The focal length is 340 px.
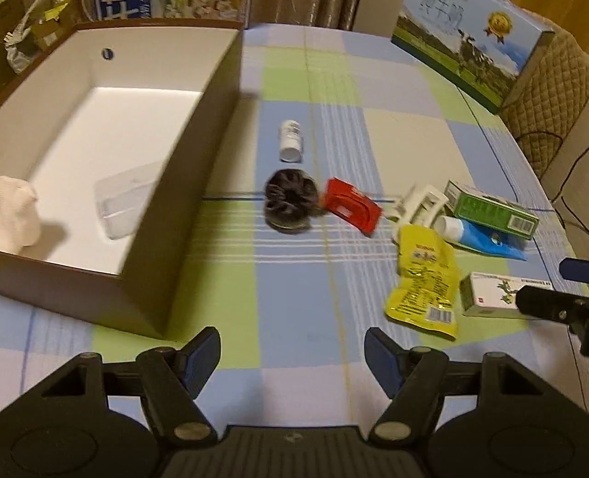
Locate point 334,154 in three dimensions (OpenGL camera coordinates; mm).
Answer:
(48, 101, -399)

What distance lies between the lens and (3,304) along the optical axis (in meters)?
0.239

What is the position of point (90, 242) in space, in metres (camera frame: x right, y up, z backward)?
(-0.200, -0.002, -0.292)

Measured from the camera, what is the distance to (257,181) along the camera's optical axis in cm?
36.1

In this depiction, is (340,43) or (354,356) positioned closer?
(354,356)

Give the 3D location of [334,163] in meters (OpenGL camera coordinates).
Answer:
(0.047, 0.089, -0.390)

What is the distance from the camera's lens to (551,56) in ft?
1.848

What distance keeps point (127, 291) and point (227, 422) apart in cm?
13.0

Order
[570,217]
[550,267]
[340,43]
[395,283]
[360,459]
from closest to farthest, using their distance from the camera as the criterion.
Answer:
1. [360,459]
2. [395,283]
3. [550,267]
4. [340,43]
5. [570,217]

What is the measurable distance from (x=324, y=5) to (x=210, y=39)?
115.8 centimetres

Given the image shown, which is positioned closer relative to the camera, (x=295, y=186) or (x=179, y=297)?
(x=179, y=297)

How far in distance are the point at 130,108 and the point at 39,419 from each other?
0.440m

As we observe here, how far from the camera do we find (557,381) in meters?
0.270

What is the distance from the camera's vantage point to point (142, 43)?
358 mm

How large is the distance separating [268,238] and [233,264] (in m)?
0.044

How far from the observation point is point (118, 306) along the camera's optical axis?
194 millimetres

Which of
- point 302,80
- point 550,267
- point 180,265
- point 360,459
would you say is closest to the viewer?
point 360,459

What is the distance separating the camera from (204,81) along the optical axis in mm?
412

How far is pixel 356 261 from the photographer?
32.4cm

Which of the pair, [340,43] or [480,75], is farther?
[340,43]

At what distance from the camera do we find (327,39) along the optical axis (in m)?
0.573

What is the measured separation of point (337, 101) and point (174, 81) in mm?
229

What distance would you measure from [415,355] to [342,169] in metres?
0.313
